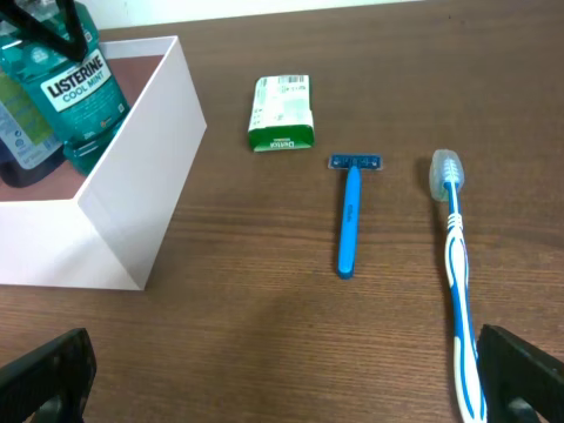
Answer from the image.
the spot at pixel column 484, row 102 distance from lens - 35.8 centimetres
distance from camera to the spot at pixel column 338, row 127 - 35.9 centimetres
far object the spot at pixel column 495, row 237 vs the spot at pixel column 424, row 71 - The spot at pixel column 424, row 71
farther of the spot at pixel column 380, row 183 and the spot at pixel column 209, row 123 - The spot at pixel column 209, row 123
